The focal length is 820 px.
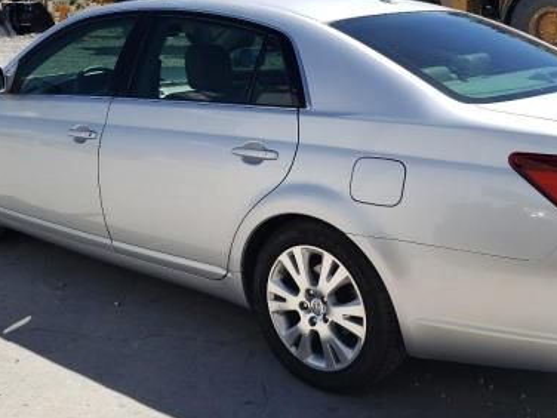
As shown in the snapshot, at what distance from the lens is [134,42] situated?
414 cm

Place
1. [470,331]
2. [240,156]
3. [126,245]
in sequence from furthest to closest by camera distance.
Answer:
[126,245] > [240,156] > [470,331]

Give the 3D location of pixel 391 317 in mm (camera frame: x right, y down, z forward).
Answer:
(434, 415, 3131)

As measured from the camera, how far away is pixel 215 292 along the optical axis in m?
3.81

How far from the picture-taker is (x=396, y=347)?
10.5 ft

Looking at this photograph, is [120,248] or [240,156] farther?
[120,248]

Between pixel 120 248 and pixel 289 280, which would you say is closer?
pixel 289 280

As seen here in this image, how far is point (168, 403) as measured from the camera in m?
3.43

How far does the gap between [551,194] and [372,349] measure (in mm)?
941

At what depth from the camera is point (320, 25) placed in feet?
11.3

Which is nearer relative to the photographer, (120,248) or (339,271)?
(339,271)

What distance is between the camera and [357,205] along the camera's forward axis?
3.09 metres

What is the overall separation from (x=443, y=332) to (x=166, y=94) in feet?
5.89

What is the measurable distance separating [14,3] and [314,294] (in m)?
24.6

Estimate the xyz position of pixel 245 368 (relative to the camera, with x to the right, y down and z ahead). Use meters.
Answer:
(-0.15, 0.71, 3.69)

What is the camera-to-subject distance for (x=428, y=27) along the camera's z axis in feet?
12.1

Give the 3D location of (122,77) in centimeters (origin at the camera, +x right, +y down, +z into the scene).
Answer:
(-79, -66, 415)

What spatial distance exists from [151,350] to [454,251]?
1.67 m

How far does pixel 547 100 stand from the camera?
311 cm

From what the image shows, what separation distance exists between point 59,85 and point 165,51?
0.84m

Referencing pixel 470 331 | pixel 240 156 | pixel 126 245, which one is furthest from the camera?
pixel 126 245

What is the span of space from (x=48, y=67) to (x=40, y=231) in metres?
0.93

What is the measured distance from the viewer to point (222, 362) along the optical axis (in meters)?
3.76
